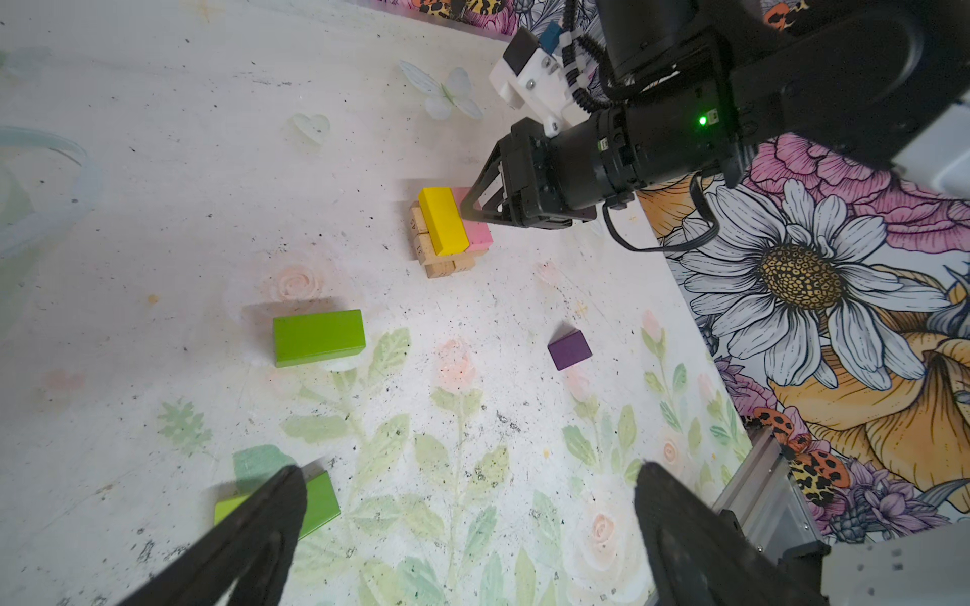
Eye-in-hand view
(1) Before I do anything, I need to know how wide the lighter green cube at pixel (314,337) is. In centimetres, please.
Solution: 3.2 cm.
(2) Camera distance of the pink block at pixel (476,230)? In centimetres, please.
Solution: 33.6 cm.
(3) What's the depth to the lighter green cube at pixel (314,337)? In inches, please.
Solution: 9.7 in.
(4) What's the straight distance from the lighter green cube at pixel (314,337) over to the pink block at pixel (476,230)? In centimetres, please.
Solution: 17.2 cm.
